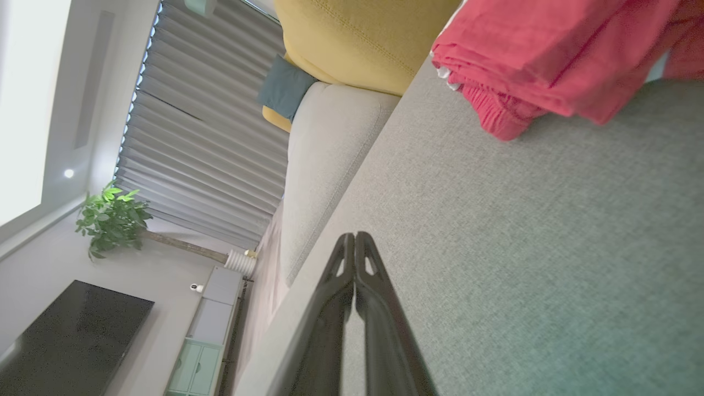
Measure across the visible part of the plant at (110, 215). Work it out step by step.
True size: about 65.7 cm
Endpoints: (99, 194), (127, 247)
Size in the image = sqrt((127 - 99)^2 + (247 - 194)^2) = 60 px
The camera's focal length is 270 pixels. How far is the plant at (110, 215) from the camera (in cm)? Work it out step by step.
Distance from the camera = focal length * true size / size in the image = 270 * 65.7 / 60 = 295.6 cm
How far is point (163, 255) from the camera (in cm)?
330.4
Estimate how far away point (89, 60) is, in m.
2.636
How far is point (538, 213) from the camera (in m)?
0.137
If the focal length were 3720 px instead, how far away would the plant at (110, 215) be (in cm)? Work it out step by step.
Distance from the camera = focal length * true size / size in the image = 3720 * 65.7 / 60 = 4073.4 cm
